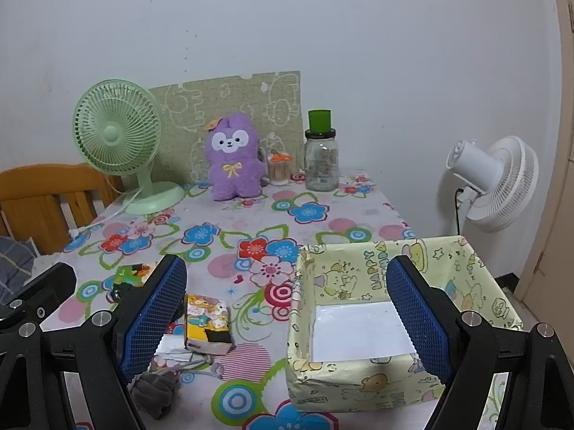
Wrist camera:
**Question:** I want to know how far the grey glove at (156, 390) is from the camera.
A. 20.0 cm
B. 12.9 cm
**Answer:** A. 20.0 cm

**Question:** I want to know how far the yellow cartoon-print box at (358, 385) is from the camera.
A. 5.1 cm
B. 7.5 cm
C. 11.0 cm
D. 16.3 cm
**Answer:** D. 16.3 cm

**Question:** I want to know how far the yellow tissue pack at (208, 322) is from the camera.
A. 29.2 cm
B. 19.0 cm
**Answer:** A. 29.2 cm

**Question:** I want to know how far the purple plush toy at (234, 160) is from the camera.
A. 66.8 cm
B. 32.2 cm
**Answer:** A. 66.8 cm

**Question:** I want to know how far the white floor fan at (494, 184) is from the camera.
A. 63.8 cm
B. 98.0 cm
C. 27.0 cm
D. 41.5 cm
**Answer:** A. 63.8 cm

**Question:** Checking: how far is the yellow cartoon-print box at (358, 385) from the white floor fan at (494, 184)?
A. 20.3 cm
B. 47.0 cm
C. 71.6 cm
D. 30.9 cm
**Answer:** C. 71.6 cm

